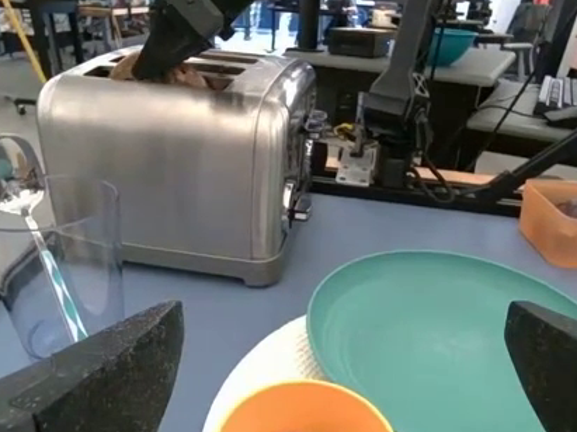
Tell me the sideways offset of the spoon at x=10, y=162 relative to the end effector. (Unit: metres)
0.194 metres to the left

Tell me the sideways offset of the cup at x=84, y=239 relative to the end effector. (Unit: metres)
0.146 metres to the left

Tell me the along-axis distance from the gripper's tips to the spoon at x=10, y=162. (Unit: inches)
7.3 inches

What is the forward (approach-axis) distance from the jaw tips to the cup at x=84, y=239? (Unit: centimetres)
16.6 centimetres

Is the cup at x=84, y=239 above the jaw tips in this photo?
yes

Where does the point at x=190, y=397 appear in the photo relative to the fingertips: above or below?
below

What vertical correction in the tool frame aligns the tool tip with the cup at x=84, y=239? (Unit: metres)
0.033 metres down

